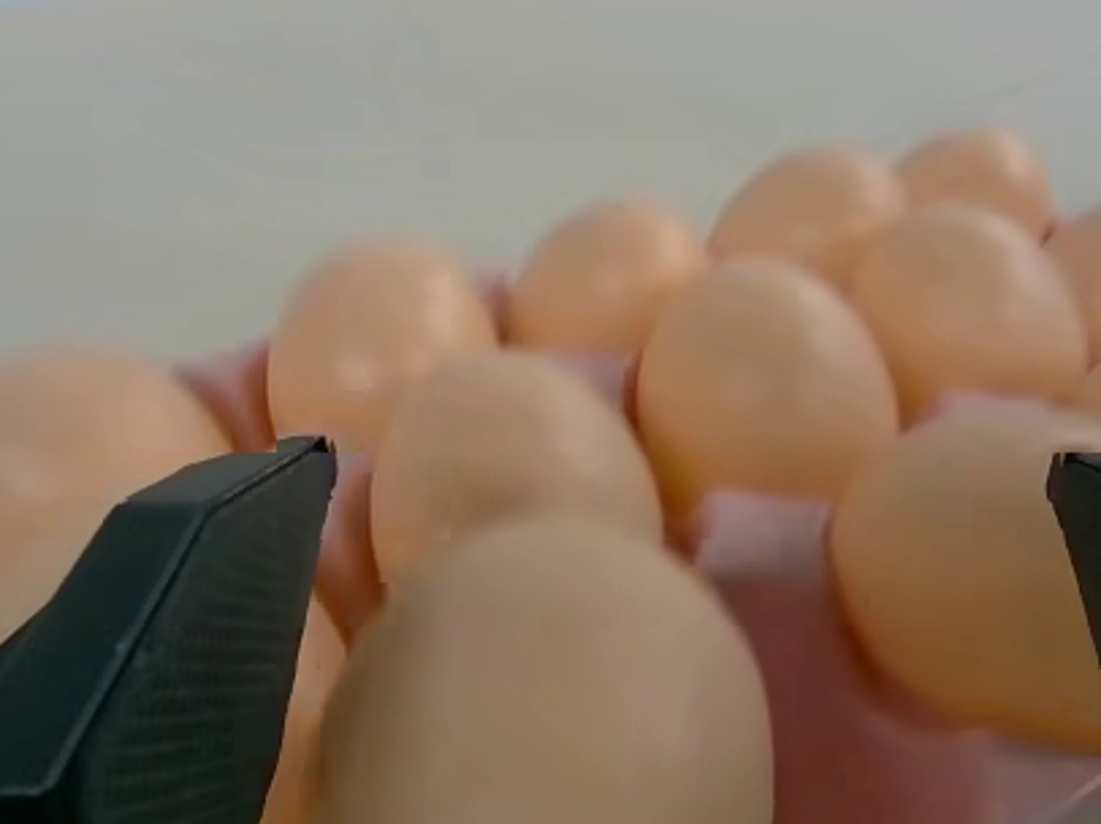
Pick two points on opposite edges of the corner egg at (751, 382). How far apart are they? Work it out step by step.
Real size ≈ 3.5 cm
Endpoints: (639, 397), (881, 366)
Size in pixels = sqrt((881 - 639)^2 + (397 - 366)^2) = 244 px
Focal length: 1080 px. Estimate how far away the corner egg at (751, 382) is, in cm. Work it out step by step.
Depth = focal length * real size / size in pixels = 1080 * 3.5 / 244 = 15.5 cm
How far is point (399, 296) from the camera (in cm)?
17.3
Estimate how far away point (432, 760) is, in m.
0.083
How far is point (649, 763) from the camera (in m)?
0.082
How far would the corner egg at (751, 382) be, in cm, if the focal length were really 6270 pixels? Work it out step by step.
Depth = focal length * real size / size in pixels = 6270 * 3.5 / 244 = 89.9 cm
